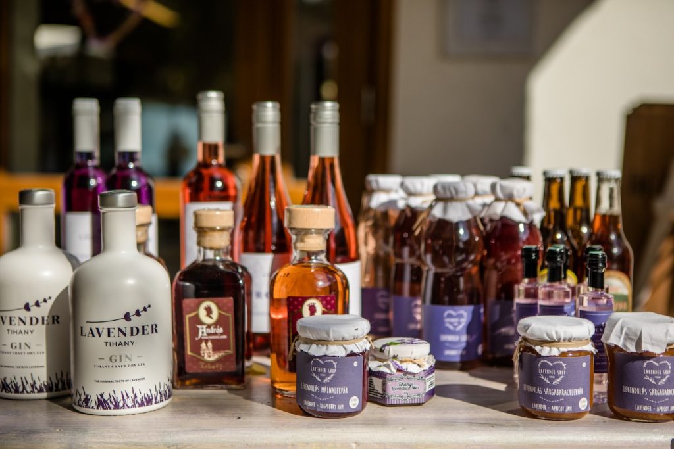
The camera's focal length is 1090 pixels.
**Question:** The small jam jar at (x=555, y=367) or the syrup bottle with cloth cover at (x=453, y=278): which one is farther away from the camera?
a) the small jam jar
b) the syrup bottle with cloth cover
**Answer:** b

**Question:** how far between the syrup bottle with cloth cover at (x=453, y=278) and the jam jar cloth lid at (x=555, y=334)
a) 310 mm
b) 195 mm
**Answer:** b

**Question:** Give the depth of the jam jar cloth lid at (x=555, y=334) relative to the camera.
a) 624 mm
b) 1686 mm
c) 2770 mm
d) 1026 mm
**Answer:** d

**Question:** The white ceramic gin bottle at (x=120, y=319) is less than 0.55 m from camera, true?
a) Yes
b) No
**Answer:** b

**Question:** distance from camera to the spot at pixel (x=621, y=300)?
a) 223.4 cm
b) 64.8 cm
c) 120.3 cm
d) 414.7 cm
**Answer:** c

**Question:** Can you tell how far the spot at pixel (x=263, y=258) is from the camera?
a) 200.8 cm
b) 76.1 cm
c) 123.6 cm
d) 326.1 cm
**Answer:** c

